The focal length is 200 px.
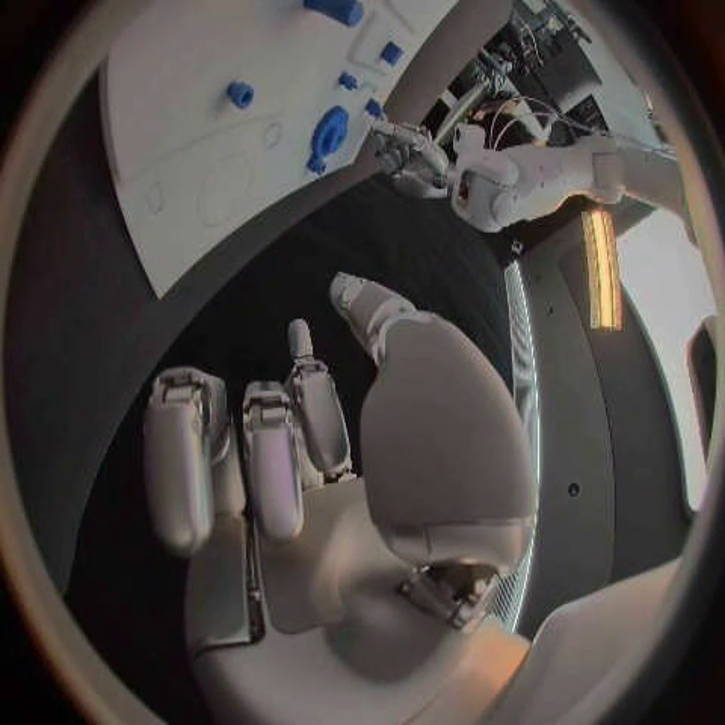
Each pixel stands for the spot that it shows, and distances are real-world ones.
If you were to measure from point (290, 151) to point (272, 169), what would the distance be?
0.027 meters

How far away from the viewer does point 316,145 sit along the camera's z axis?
192mm

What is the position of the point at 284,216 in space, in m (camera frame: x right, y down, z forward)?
(-0.119, -0.191, 0.291)

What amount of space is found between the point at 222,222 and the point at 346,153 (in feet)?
0.812

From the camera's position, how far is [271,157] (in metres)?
0.157

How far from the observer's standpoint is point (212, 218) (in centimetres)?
14.3

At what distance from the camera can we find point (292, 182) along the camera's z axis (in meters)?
0.222

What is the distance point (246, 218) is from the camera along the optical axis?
0.635ft

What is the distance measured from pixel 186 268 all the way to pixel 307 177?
0.643 feet

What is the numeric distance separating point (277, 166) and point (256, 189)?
0.103 feet

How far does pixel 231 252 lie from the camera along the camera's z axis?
0.735ft

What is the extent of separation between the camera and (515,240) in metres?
2.285

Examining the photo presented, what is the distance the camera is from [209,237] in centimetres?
15.6

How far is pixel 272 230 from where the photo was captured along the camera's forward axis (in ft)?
0.936

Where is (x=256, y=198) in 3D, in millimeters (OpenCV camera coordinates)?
(-113, -146, 184)

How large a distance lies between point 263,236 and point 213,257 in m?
0.101

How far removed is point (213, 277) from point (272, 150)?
0.146 m

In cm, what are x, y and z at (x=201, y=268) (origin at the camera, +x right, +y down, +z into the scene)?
(-17.8, -8.6, 18.3)
